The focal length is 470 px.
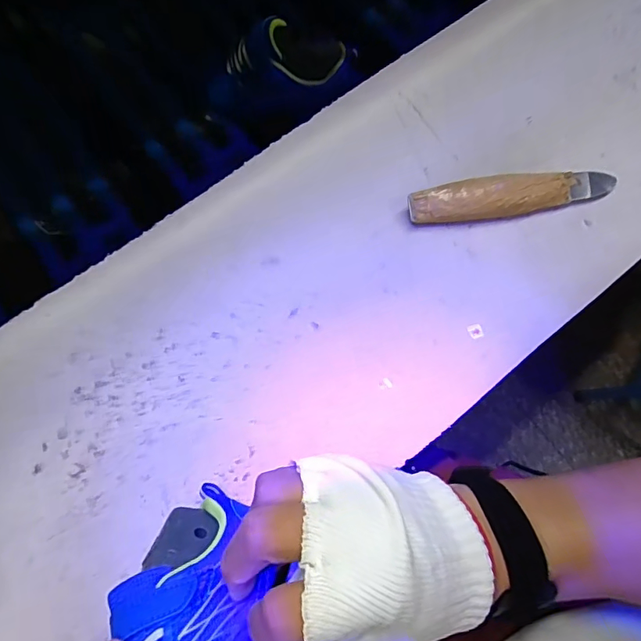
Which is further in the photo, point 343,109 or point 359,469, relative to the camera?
point 343,109

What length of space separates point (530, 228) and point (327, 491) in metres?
0.274

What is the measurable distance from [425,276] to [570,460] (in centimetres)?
88.5

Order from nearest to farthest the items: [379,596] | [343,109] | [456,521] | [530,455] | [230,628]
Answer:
[379,596] → [230,628] → [456,521] → [343,109] → [530,455]

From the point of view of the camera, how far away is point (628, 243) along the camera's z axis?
373 mm

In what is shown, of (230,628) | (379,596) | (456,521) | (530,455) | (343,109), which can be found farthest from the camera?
(530,455)

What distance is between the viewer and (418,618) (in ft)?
0.676

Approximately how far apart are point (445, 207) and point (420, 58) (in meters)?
0.159

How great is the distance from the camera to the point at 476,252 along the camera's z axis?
14.55 inches

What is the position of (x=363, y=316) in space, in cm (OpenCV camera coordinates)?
(3.2, -0.3, 35.5)

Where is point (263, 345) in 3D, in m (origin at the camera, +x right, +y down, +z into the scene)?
(-0.043, 0.019, 0.346)

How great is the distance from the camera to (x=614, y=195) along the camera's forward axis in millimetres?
387

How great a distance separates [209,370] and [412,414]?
15.0cm

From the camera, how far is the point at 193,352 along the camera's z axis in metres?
0.342

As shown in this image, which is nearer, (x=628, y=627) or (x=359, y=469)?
(x=359, y=469)

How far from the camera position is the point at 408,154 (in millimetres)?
396

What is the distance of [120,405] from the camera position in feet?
1.080

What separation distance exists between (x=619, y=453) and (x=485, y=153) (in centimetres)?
93.7

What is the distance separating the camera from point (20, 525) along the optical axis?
11.94 inches

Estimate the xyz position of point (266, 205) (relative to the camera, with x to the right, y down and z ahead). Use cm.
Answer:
(-4.3, -9.1, 37.3)

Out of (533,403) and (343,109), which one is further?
(533,403)

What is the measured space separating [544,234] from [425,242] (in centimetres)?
9.8

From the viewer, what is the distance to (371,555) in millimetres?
202
